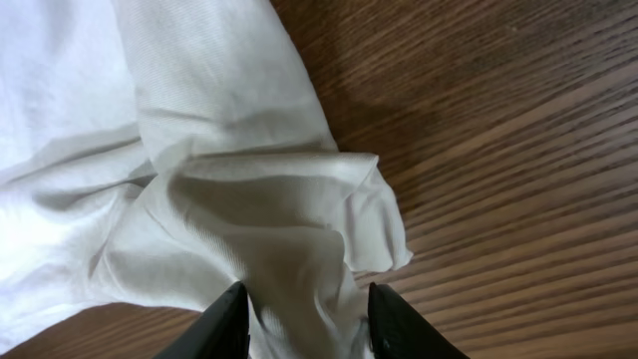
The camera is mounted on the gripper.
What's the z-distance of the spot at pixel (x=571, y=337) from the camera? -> Maybe 14.1 centimeters.
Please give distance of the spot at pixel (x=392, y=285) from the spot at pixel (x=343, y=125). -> It's about 8.1 centimeters.
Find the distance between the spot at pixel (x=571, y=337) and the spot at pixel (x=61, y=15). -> About 25.1 centimeters, straight-line.
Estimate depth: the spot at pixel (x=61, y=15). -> Depth: 12.5 centimeters.
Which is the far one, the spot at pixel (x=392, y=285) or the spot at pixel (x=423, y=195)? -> The farther one is the spot at pixel (x=392, y=285).
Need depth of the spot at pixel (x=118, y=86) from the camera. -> I'd say 13.2 centimeters.
